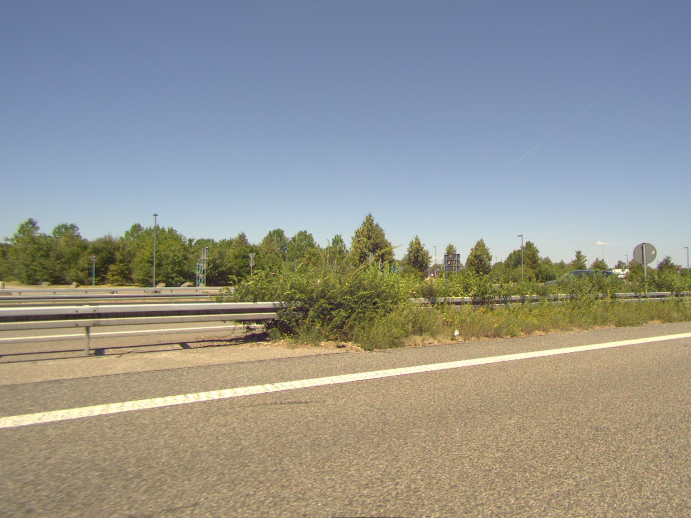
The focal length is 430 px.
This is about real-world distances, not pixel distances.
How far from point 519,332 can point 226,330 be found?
638 cm

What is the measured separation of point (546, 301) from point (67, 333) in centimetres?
1150

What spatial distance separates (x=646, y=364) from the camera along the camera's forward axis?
20.2 feet

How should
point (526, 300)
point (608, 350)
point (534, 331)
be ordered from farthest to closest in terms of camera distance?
point (526, 300), point (534, 331), point (608, 350)

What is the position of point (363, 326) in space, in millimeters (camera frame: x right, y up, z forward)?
(348, -1190, 7741)

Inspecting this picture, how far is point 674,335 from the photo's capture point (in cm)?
882

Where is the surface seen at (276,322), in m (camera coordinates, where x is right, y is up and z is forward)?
(-1.36, -1.21, 8.56)

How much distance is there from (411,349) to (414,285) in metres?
2.57

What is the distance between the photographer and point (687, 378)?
5.44 meters

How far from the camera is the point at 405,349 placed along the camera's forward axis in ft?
23.0

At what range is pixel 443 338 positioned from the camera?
26.7 feet

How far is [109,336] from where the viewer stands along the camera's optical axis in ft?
27.9

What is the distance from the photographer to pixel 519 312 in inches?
385

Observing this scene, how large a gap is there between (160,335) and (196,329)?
1016 mm

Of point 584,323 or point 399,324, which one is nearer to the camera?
point 399,324

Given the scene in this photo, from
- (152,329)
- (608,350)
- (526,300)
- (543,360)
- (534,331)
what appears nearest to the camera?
(543,360)

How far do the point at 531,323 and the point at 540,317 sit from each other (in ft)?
1.17

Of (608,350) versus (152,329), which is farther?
(152,329)

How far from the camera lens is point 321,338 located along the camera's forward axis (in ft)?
25.4

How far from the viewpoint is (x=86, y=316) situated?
21.9 feet

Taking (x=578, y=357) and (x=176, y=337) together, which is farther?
(x=176, y=337)

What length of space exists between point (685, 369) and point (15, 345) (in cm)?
1058

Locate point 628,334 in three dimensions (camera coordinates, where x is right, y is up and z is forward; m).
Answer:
(6.17, -1.58, 8.91)
